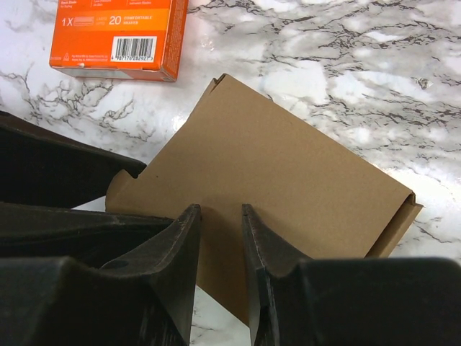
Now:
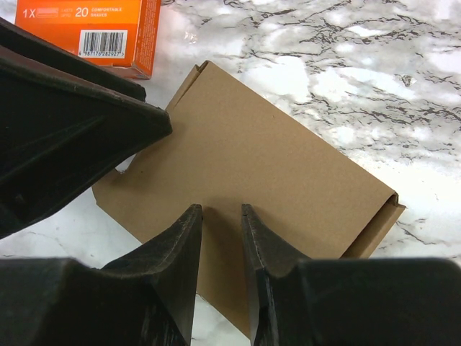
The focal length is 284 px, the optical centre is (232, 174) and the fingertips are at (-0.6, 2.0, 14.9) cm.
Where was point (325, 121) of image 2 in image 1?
[343, 122]
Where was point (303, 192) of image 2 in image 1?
[324, 193]
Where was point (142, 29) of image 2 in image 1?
[170, 36]
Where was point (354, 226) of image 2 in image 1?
[376, 226]
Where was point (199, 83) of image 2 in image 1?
[218, 93]
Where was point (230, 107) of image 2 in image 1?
[248, 115]
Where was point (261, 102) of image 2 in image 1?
[278, 110]
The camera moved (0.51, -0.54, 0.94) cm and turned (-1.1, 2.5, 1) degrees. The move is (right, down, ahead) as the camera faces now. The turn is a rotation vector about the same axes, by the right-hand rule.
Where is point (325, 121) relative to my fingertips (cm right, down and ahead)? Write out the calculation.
Match in image 1: (343, 122)
Lens distortion: small
Corrected for the turn = (343, 122) rotated by (1.1, -2.5, -1) degrees = (328, 115)
Shift in y = 115 - 121 = -6 px, too small to triangulate
Depth by eye ≈ 17.2 cm
Right of the camera = (x - centre x) · depth / focal length = (325 - 232) · 17.2 / 284 = 5.6 cm
Down from the camera = (y - centre y) · depth / focal length = (121 - 174) · 17.2 / 284 = -3.2 cm
From the fingertips = (right, down, depth) - fingertips = (5.6, -3.2, 17.2) - (-0.6, 2.0, 14.9) = (6.2, -5.2, 2.3) cm
Is that point where the fingertips would close? no
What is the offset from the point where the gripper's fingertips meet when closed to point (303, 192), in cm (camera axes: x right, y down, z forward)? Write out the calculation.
Match in image 1: (324, 193)
Lens distortion: small
Corrected for the turn = (324, 193) rotated by (1.1, -2.5, -1) degrees = (311, 186)
Shift in x = 311 - 303 = 8 px, too small to triangulate
Depth by eye ≈ 14.7 cm
Right of the camera = (x - centre x) · depth / focal length = (303 - 232) · 14.7 / 284 = 3.7 cm
Down from the camera = (y - centre y) · depth / focal length = (192 - 174) · 14.7 / 284 = 0.9 cm
From the fingertips = (right, down, depth) - fingertips = (3.7, 0.9, 14.7) - (-0.6, 2.0, 14.9) = (4.3, -1.1, -0.2) cm
Is that point where the fingertips would close? maybe
